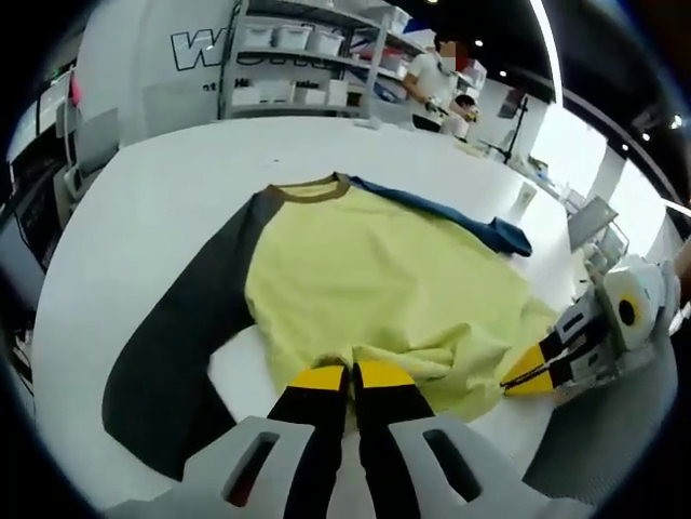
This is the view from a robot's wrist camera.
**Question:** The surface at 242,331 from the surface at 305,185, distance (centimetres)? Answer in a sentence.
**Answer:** The distance separating the surface at 242,331 and the surface at 305,185 is roughly 25.4 cm.

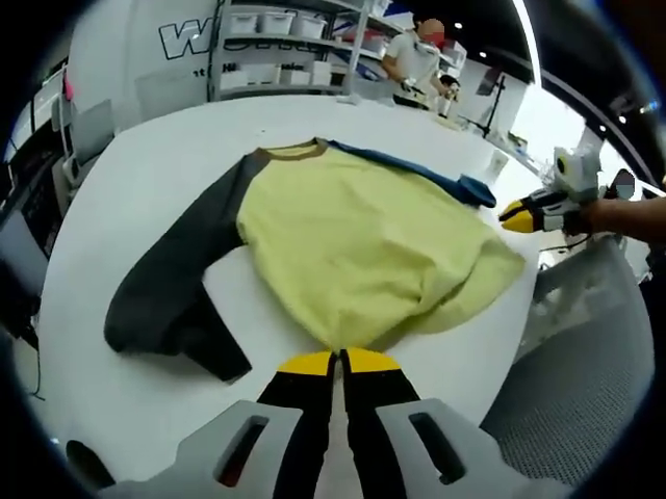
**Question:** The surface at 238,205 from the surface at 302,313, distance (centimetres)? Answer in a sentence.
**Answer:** The distance separating the surface at 238,205 and the surface at 302,313 is roughly 15.5 cm.

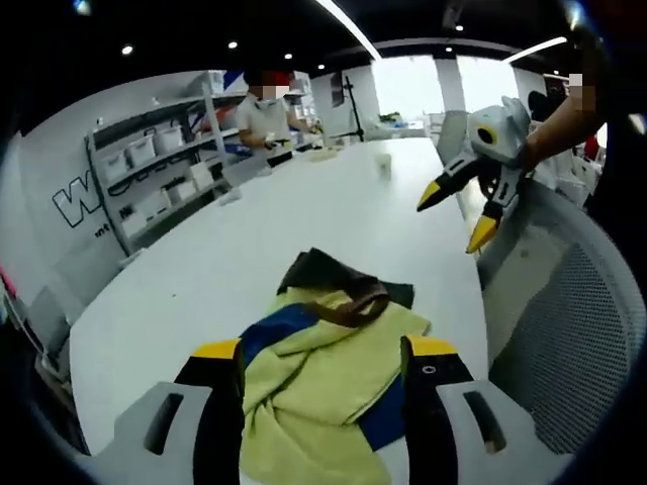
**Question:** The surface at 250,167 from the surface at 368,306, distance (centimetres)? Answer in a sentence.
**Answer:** The distance separating the surface at 250,167 and the surface at 368,306 is roughly 145.8 cm.

